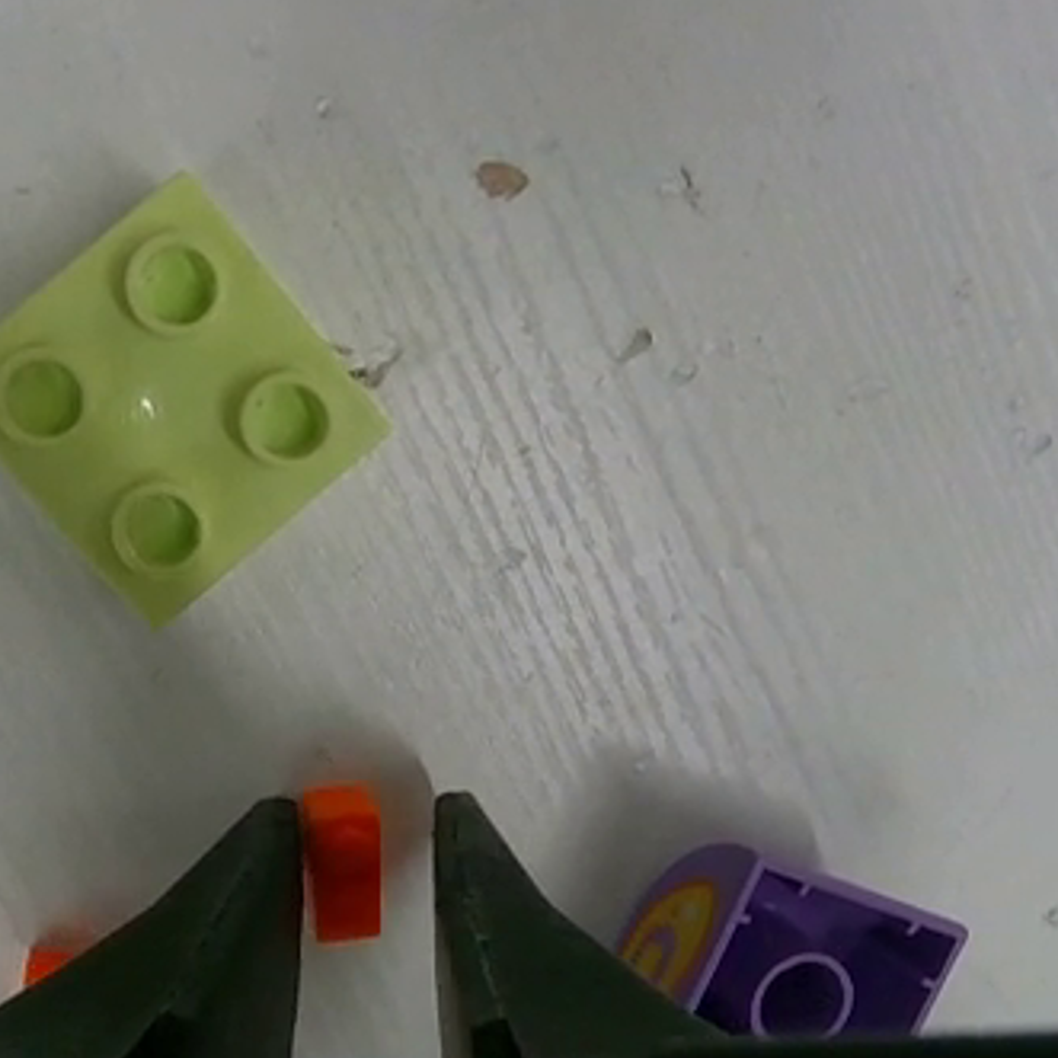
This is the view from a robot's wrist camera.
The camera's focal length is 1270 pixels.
For moving the purple brick at 823,957 to the green brick at 158,401, state the direction in the image: up or down. up
Which side of the image would the purple brick at 823,957 move toward on its way to the green brick at 158,401, the left or the right? left
Suppose the fingers open to 0.7 in. Is the green brick at 158,401 too wide to slip between them? yes
